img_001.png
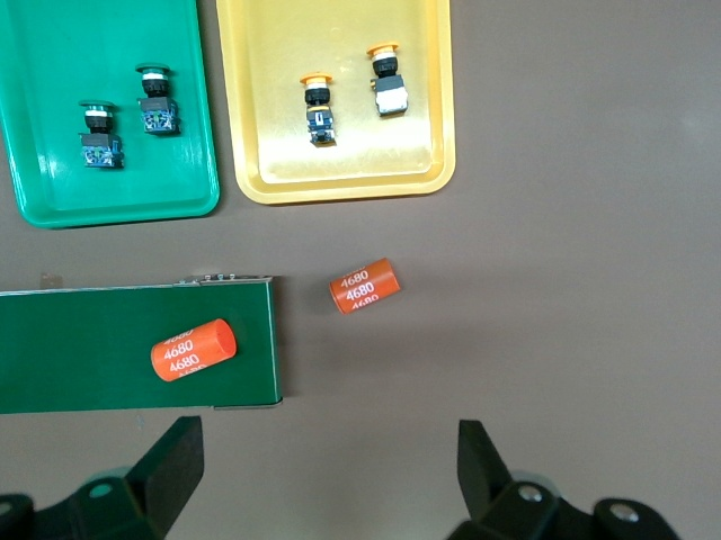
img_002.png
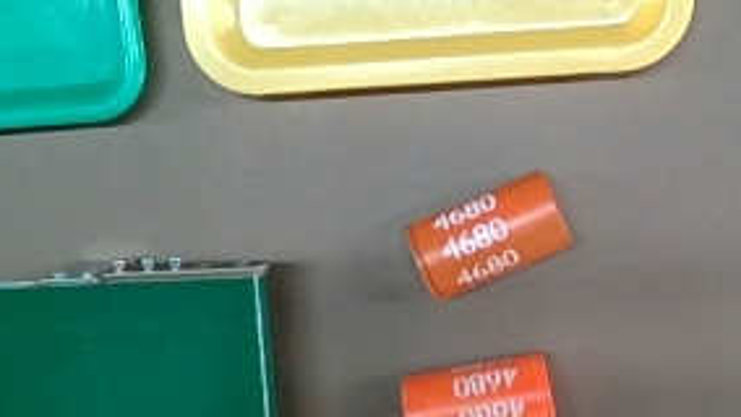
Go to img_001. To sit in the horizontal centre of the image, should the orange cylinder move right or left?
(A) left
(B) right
B

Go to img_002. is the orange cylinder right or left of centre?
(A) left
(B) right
B

